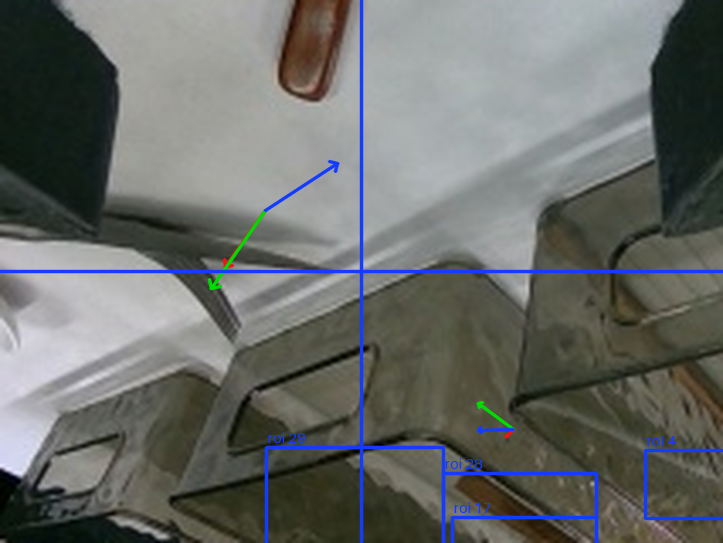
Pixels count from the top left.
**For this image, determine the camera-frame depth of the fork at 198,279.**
Roughly 30.8 cm.

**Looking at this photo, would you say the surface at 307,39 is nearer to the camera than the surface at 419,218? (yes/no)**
Yes.

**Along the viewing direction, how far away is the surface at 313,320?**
Roughly 32.3 cm.

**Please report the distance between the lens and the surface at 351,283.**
Roughly 30.5 cm.

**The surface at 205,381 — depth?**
Roughly 38.7 cm.

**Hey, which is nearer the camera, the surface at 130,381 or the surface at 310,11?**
The surface at 310,11.

